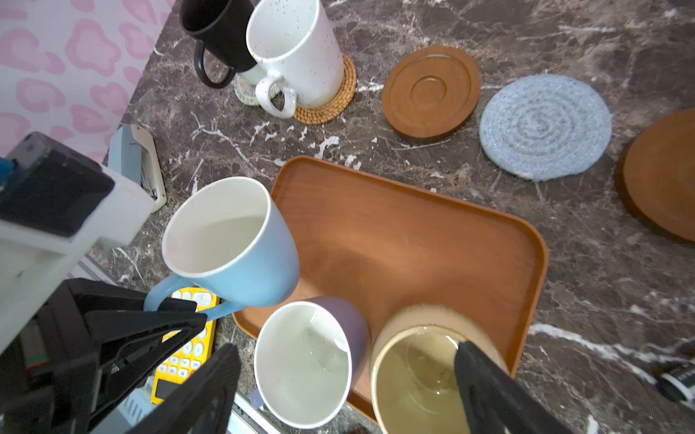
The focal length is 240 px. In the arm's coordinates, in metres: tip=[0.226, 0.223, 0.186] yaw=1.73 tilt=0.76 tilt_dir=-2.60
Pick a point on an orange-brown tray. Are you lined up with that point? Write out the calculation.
Orange-brown tray: at (394, 233)
Where the gripper would land, going straight down: (391, 317)
Offset right in the image ≈ -0.004 m
Offset up in the image ≈ 0.075 m
Image right, in the arm's axes = (cos(yaw), sin(yaw)) = (cos(1.73), sin(1.73)) = (-0.159, 0.987)
Image up, in the arm's axes = (-sin(yaw), cos(yaw)) = (-0.987, -0.159)
Move = offset right * image right + offset up * image up = -0.004 * (-0.159, 0.987) + 0.075 * (-0.987, -0.159) = (-0.073, -0.016) m
New position = tip + move = (0.226, 0.223) + (-0.073, -0.016) = (0.153, 0.207) m
Length of the move = sqrt((-0.073)^2 + (-0.016)^2) = 0.075 m
Lined up (within 0.02 m)? 0.075 >= 0.02, so no
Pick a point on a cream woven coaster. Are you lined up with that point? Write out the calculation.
Cream woven coaster: at (244, 92)
Where the gripper would land, going straight down: (391, 317)
Offset right in the image ≈ -0.231 m
Offset up in the image ≈ 0.295 m
Image right, in the arm's axes = (cos(yaw), sin(yaw)) = (cos(1.73), sin(1.73)) = (-0.159, 0.987)
Image up, in the arm's axes = (-sin(yaw), cos(yaw)) = (-0.987, -0.159)
Move = offset right * image right + offset up * image up = -0.231 * (-0.159, 0.987) + 0.295 * (-0.987, -0.159) = (-0.254, -0.275) m
New position = tip + move = (0.226, 0.223) + (-0.254, -0.275) = (-0.028, -0.052) m
Length of the move = sqrt((-0.254)^2 + (-0.275)^2) = 0.374 m
Lined up (within 0.02 m)? 0.374 >= 0.02, so no
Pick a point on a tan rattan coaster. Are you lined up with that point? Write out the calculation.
Tan rattan coaster: at (338, 97)
Where the gripper would land, going straight down: (391, 317)
Offset right in the image ≈ -0.072 m
Offset up in the image ≈ 0.251 m
Image right, in the arm's axes = (cos(yaw), sin(yaw)) = (cos(1.73), sin(1.73)) = (-0.159, 0.987)
Image up, in the arm's axes = (-sin(yaw), cos(yaw)) = (-0.987, -0.159)
Move = offset right * image right + offset up * image up = -0.072 * (-0.159, 0.987) + 0.251 * (-0.987, -0.159) = (-0.236, -0.111) m
New position = tip + move = (0.226, 0.223) + (-0.236, -0.111) = (-0.010, 0.112) m
Length of the move = sqrt((-0.236)^2 + (-0.111)^2) = 0.261 m
Lined up (within 0.02 m)? 0.261 >= 0.02, so no
